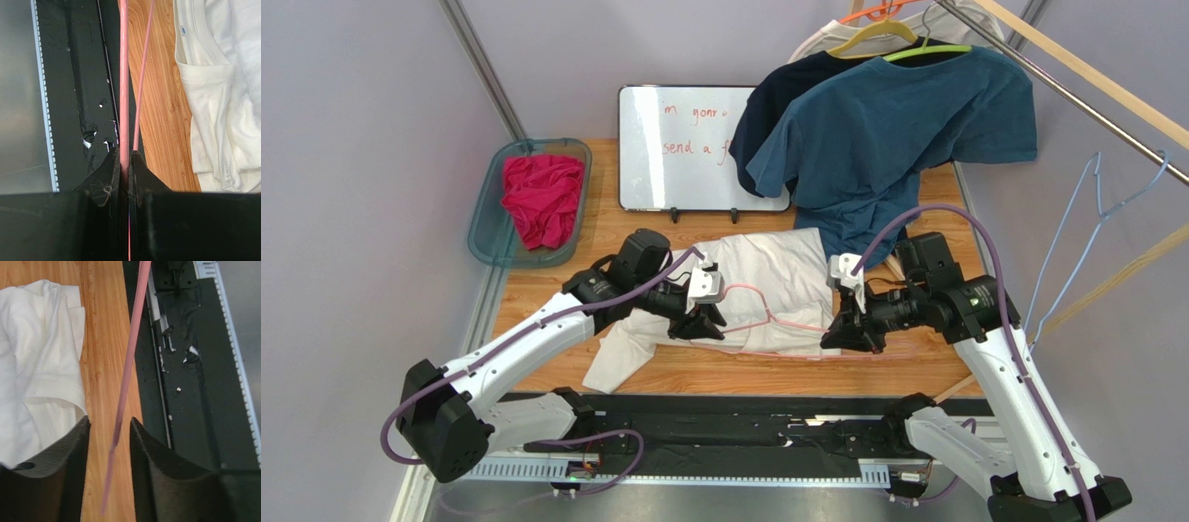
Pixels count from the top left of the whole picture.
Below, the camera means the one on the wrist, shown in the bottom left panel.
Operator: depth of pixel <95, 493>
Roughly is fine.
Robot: 30 cm
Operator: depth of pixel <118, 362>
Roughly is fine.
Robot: 35 cm
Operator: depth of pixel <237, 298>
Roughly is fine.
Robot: 41 cm
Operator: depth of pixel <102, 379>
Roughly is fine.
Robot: 34 cm
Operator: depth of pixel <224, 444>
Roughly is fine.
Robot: 34 cm
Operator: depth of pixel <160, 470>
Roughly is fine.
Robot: 7 cm
